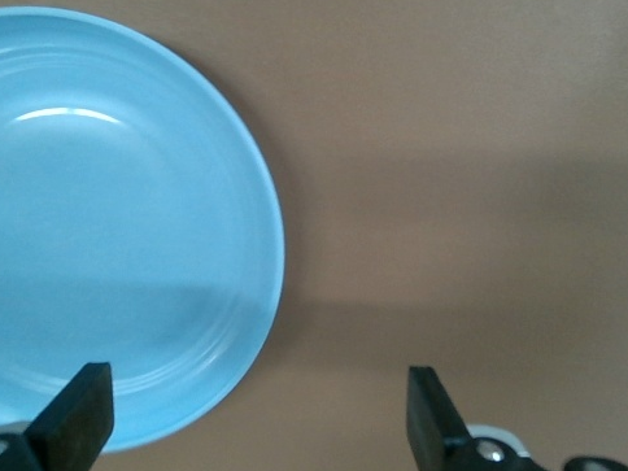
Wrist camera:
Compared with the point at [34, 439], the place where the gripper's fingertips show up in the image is higher.
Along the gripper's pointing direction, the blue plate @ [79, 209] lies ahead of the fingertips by 7.5 cm.
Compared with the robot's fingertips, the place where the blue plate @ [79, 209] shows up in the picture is higher.
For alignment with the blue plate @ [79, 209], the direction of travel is left.
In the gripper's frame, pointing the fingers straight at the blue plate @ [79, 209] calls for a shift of 8.9 cm left and 4.5 cm up.
